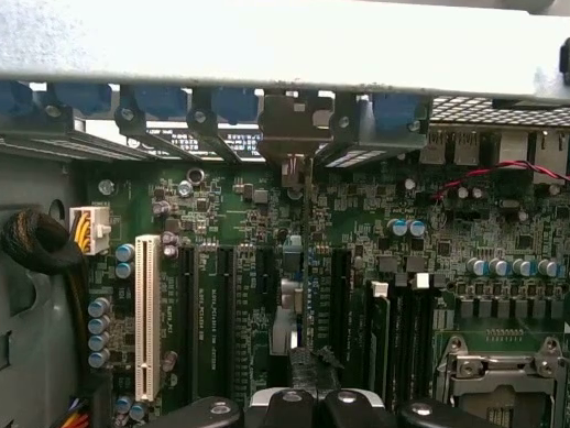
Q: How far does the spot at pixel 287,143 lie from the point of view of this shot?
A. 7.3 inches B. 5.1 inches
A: B.
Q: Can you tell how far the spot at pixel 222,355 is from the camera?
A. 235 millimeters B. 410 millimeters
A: A.
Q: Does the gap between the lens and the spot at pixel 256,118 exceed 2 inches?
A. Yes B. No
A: A.
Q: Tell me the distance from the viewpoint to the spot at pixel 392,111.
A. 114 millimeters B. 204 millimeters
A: A.
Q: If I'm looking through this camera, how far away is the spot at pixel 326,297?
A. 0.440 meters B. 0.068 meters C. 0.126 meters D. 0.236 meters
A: D.
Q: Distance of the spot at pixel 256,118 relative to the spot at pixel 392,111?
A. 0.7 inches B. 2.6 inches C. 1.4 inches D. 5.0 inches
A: C.
